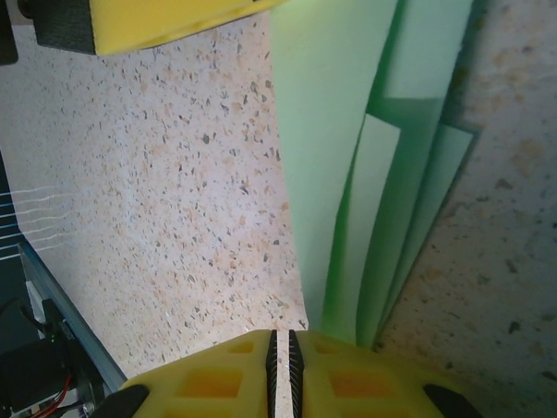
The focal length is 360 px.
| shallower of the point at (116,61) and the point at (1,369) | the point at (116,61) |
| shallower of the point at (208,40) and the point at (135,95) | the point at (208,40) |
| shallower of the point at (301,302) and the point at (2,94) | the point at (301,302) |
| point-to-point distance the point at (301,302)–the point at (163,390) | 51 millimetres |
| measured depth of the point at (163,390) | 61 millimetres |
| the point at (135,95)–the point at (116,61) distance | 22 millimetres |
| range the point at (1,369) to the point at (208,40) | 420 millimetres |
